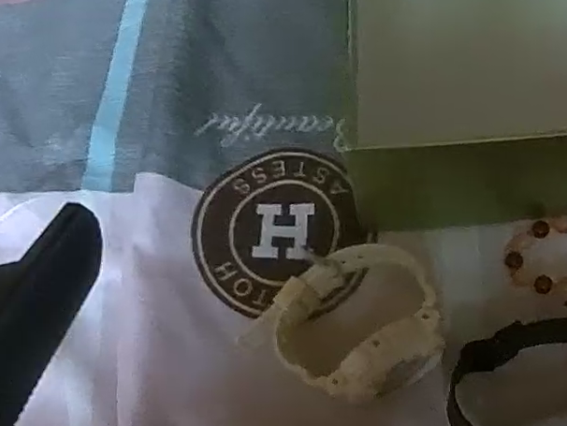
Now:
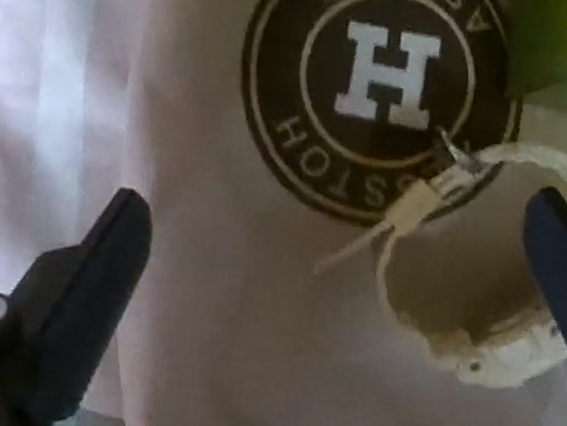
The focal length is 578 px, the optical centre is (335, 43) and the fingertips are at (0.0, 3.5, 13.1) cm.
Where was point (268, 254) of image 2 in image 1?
[213, 341]
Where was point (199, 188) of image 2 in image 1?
[167, 305]
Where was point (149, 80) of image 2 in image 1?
[135, 245]
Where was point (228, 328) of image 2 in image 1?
[191, 390]
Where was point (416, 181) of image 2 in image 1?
[291, 278]
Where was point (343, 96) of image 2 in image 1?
[257, 247]
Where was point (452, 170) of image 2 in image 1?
[313, 268]
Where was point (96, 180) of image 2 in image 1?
[111, 314]
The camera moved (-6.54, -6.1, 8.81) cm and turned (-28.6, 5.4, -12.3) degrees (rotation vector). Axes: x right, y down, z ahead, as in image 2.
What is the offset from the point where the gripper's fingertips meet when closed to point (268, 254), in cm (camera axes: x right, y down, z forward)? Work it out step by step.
Match in image 1: (213, 341)
Lens distortion: too large to triangulate
Depth ≈ 14.6 cm
Right of the camera ≈ -1.8 cm
Down from the camera ≈ 5.6 cm
Offset = (right, down, depth) - fingertips = (-1.8, 5.6, 14.6) - (0.0, 3.5, 13.1) = (-1.8, 2.1, 1.5) cm
Between the fingers? no
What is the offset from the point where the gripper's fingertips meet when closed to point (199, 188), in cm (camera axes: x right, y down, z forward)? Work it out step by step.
Match in image 1: (167, 305)
Lens distortion: too large to triangulate
Depth ≈ 14.0 cm
Right of the camera ≈ -3.4 cm
Down from the camera ≈ 3.7 cm
Offset = (right, down, depth) - fingertips = (-3.4, 3.7, 14.0) - (0.0, 3.5, 13.1) = (-3.4, 0.2, 0.9) cm
Between the fingers? maybe
